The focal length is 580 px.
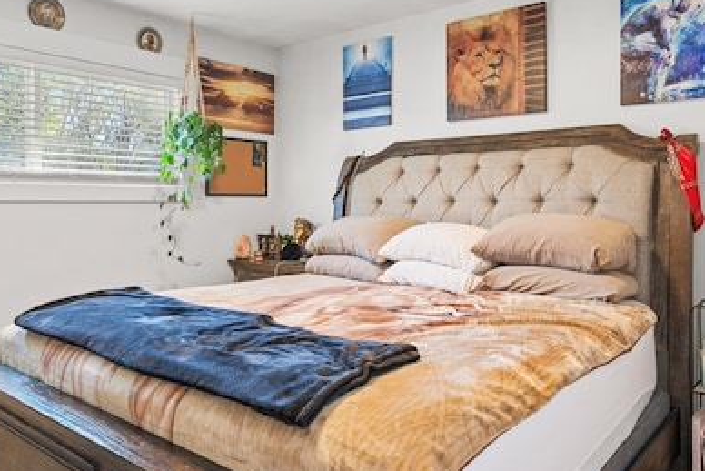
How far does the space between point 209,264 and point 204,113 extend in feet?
3.35

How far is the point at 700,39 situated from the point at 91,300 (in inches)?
112

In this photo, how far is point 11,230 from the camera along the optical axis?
2.98 metres

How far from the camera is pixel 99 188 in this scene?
334cm

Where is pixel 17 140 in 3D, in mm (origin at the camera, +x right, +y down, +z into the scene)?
(-1796, -507, 3041)

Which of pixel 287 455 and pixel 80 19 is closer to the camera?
pixel 287 455

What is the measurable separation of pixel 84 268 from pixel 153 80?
1238 mm

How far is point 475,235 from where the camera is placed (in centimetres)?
288

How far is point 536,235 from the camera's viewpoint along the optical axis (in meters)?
2.62

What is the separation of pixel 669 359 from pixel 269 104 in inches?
119

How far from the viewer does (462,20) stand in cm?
343

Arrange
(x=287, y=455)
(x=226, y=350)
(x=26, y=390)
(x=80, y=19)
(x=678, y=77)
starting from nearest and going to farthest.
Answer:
(x=287, y=455) < (x=226, y=350) < (x=26, y=390) < (x=678, y=77) < (x=80, y=19)

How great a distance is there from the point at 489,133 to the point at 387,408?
248cm

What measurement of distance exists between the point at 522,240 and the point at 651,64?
3.56 feet

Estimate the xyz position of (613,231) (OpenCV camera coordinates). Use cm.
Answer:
(110, -2, 253)

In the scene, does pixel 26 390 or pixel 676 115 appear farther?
pixel 676 115

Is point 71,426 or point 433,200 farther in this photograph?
point 433,200

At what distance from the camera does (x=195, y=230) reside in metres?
3.87

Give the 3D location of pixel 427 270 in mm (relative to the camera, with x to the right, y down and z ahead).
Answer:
(349, 159, 2758)

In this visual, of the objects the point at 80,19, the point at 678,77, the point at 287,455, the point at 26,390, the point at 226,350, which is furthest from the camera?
the point at 80,19

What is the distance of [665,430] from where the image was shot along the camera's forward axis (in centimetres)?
242

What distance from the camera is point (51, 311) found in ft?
6.49

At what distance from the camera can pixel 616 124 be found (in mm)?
2922
